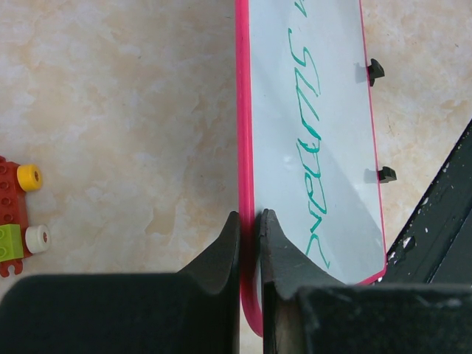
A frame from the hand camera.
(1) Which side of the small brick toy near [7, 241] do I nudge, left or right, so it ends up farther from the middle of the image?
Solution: Right.
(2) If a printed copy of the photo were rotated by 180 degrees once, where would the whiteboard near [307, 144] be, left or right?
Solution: Left.
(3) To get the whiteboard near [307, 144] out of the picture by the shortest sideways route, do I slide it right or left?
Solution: Right.
